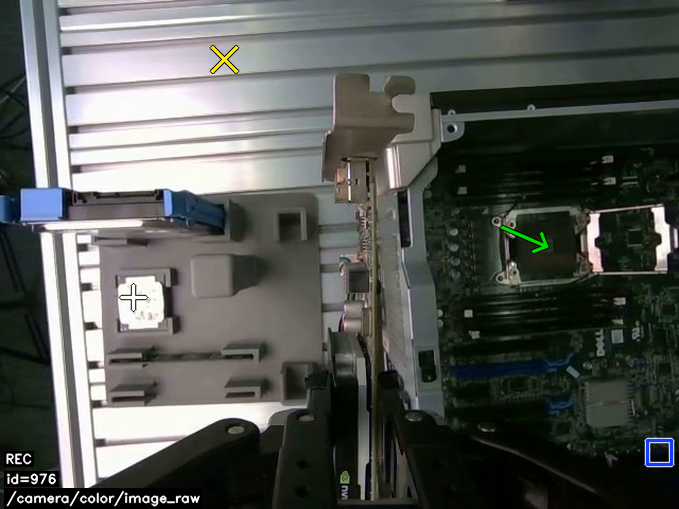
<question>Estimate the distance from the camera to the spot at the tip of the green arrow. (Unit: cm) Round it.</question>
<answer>41</answer>
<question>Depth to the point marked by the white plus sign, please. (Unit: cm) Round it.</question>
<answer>40</answer>
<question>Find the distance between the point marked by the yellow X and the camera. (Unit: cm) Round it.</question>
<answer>42</answer>
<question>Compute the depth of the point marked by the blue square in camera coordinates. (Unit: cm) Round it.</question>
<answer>41</answer>
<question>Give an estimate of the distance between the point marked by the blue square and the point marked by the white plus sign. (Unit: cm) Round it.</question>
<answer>54</answer>
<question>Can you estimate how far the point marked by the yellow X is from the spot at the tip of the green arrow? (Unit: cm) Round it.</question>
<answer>37</answer>
